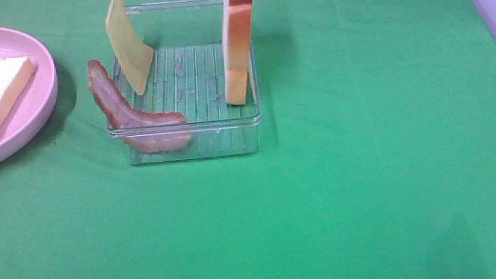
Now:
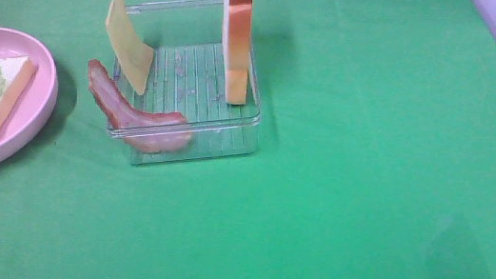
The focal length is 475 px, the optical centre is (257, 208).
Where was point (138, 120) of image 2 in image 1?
[138, 120]
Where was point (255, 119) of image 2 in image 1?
[255, 119]
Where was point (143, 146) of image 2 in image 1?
[143, 146]
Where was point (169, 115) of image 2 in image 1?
[169, 115]
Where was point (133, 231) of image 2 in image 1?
[133, 231]
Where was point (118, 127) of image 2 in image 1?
[118, 127]
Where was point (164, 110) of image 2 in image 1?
[163, 111]
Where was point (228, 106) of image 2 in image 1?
[228, 106]
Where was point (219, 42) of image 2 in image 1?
[219, 42]
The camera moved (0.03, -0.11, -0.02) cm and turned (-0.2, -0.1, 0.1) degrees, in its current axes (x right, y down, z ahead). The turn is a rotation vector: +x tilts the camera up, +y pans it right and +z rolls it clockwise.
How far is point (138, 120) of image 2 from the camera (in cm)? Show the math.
Same point in image 1: (138, 120)
Lens distortion: small
Corrected for the turn = (138, 120) rotated by (0.2, 0.1, -0.1) degrees = (139, 119)
Disparity in x = 139 - 138 = 1 px, too small to triangulate
Estimated depth ~ 42.9 cm
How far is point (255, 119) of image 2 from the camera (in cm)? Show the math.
Same point in image 1: (255, 119)
Lens distortion: small
Corrected for the turn = (255, 119) rotated by (0.2, 0.1, -0.1) degrees = (256, 117)
Disparity in y = 117 - 119 = -2 px, too small to triangulate
Estimated depth ~ 41.6 cm
